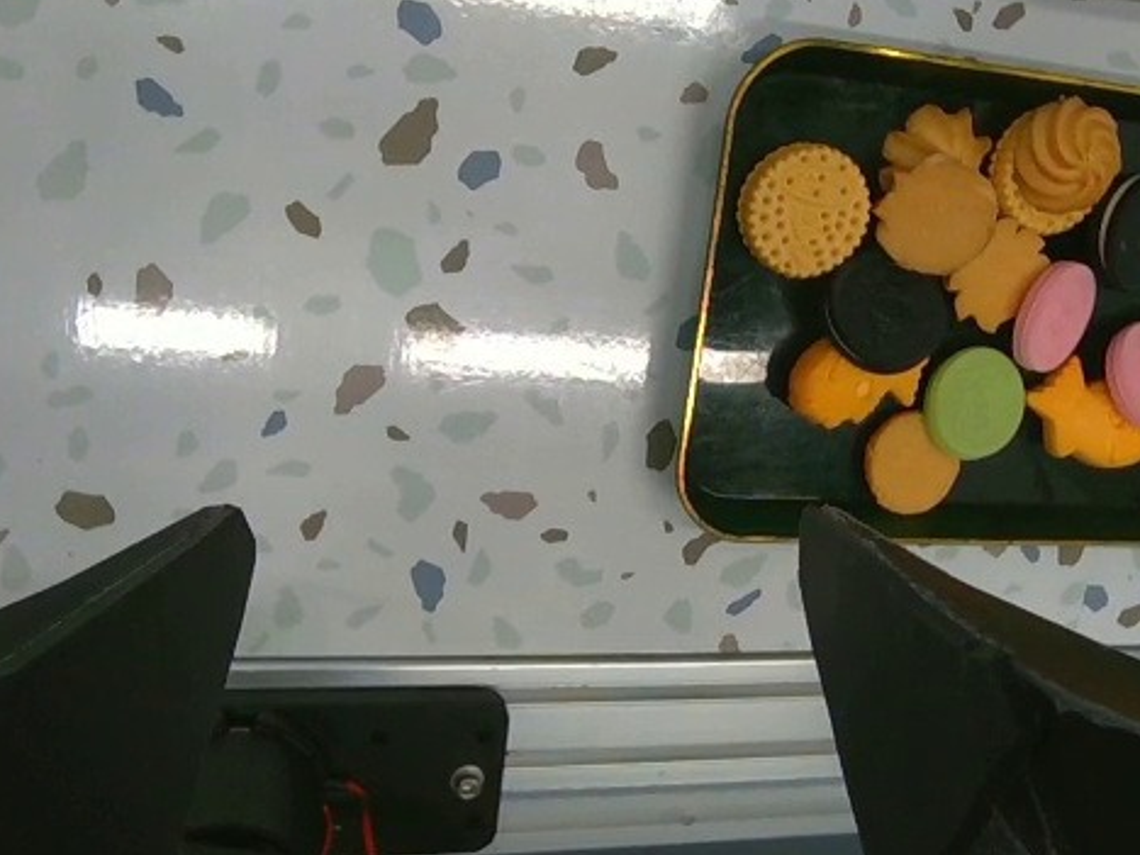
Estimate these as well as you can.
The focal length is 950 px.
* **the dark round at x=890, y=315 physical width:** 1.8 inches
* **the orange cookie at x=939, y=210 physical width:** 1.4 inches
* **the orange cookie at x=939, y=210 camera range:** 13.0 inches
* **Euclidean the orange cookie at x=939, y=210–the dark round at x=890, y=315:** 1.6 inches
